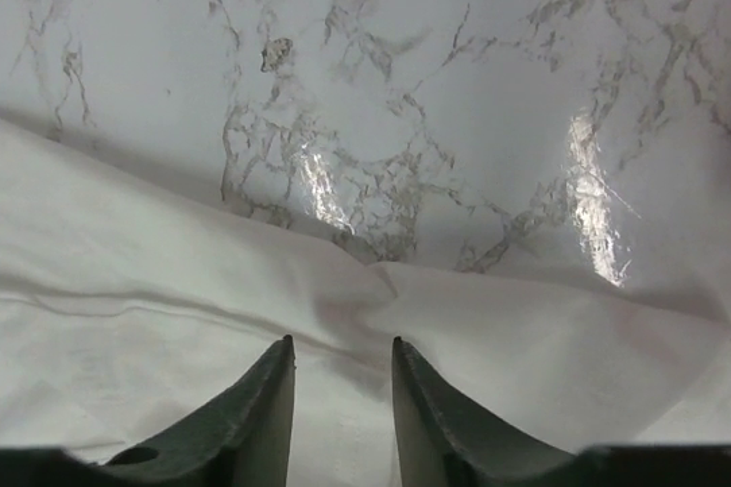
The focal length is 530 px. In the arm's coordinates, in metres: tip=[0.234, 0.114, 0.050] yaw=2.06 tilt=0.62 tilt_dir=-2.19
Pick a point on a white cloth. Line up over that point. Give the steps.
White cloth: pixel (96, 304)
Going straight down, the gripper lands at: (372, 312)
Error right in the image ≈ -0.121 m
Error up in the image ≈ -0.012 m
Image right, in the arm's axes = (cos(yaw), sin(yaw)) = (cos(2.06), sin(2.06)) = (-0.470, 0.883)
Image up, in the arm's axes = (-sin(yaw), cos(yaw)) = (-0.883, -0.470)
Move = error right × image right + error up × image up = -0.121 × (-0.470, 0.883) + (-0.012) × (-0.883, -0.470) = (0.067, -0.101) m
New position = tip + move = (0.234, 0.114) + (0.067, -0.101) = (0.301, 0.013) m
Distance to move = √(0.067² + (-0.101)²) = 0.121 m
Lined up before moving (within 0.02 m)? 0.121 ≥ 0.02, so no
